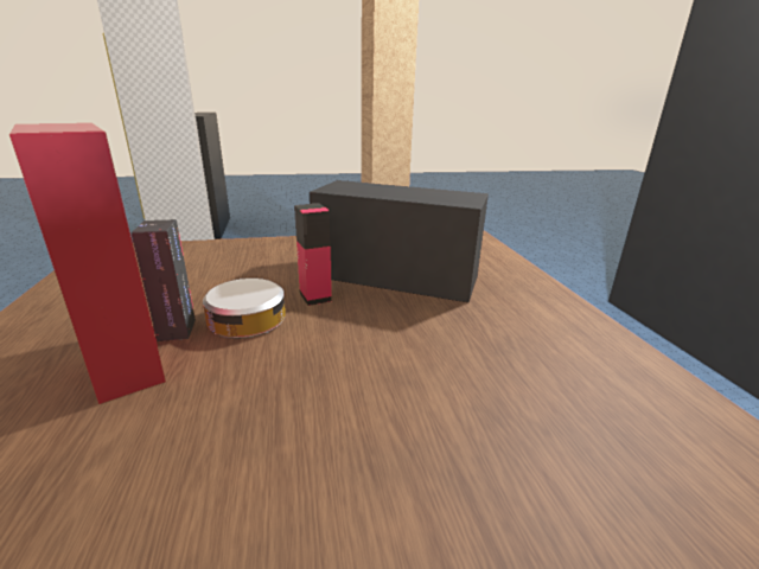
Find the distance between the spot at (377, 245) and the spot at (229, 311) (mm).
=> 202
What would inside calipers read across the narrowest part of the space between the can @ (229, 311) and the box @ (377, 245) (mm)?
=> 94
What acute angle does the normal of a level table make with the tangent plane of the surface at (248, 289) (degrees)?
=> 90
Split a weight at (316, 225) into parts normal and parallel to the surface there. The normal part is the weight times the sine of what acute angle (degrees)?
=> 0
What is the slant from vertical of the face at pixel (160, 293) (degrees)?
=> 0
